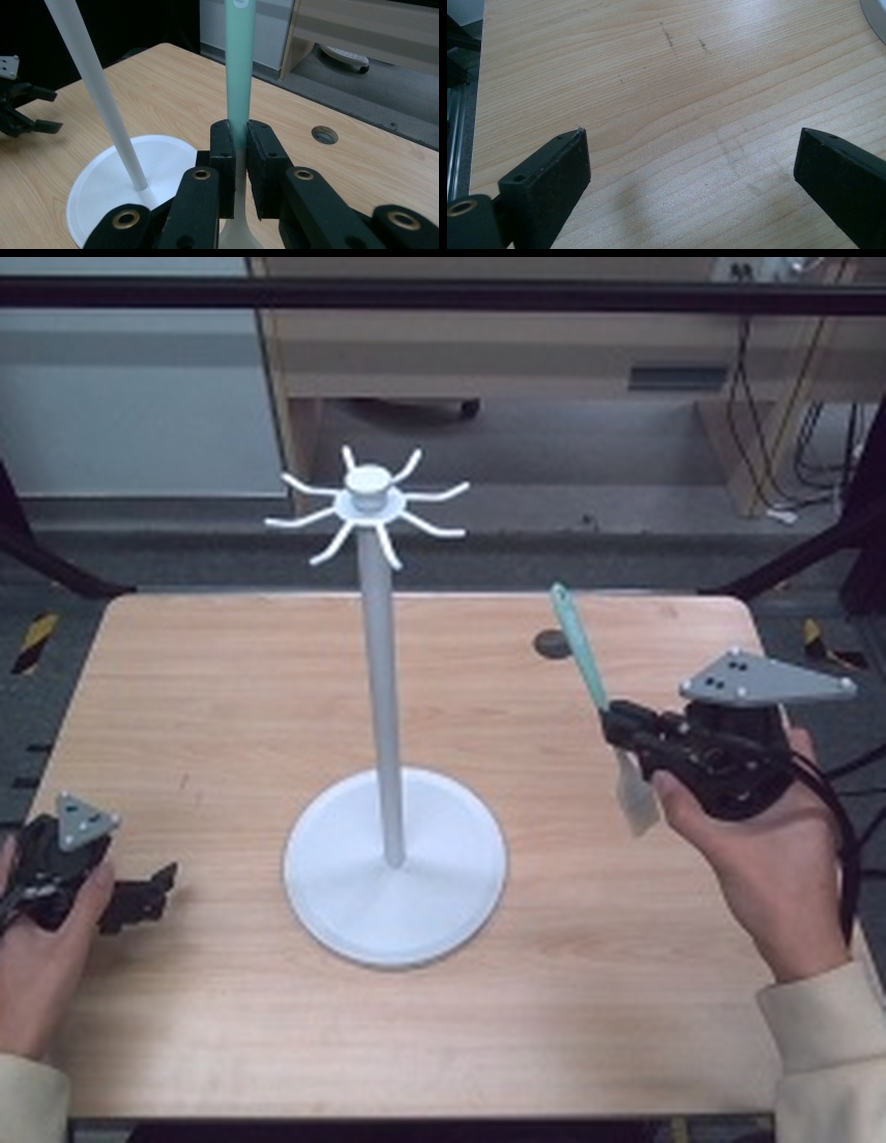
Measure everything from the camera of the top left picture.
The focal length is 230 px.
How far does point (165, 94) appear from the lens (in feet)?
1.715

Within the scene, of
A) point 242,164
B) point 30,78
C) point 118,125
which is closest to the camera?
point 242,164

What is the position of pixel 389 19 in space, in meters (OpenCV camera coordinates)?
(0.848, -0.521, 1.110)

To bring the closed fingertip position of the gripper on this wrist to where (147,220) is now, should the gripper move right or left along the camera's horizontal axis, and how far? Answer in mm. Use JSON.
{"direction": "left", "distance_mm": 26}

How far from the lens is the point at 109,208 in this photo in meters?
0.315

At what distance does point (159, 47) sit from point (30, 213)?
1.717 feet

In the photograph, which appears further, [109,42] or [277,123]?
[109,42]

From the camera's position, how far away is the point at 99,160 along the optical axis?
37.3cm

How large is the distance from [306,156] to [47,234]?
40.3 centimetres

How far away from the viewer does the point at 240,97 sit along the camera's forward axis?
0.093m

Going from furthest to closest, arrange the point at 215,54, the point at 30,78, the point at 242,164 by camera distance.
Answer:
1. the point at 215,54
2. the point at 30,78
3. the point at 242,164

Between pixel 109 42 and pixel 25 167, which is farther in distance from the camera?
pixel 109 42

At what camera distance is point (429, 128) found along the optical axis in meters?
1.345

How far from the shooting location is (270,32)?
153.6 cm

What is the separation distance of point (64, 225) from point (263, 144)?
0.347 meters

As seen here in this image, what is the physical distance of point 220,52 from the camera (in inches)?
75.75

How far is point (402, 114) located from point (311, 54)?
2.849 ft

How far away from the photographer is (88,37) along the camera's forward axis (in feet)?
0.582

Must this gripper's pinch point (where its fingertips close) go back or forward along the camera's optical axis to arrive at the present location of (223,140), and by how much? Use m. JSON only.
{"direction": "back", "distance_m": 0.026}

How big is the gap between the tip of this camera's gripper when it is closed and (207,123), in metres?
0.340

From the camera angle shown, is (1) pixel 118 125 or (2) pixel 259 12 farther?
(2) pixel 259 12

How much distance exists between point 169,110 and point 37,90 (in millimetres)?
250

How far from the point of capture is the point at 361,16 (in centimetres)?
117.7

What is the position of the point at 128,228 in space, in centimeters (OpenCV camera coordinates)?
(-2.1, 2.4, 5.2)

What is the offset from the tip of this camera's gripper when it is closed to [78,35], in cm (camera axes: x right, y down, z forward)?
(-11.5, -7.4, 5.7)

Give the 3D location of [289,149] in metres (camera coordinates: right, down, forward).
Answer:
(0.125, 0.046, 0.402)

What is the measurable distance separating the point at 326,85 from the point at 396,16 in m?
0.617
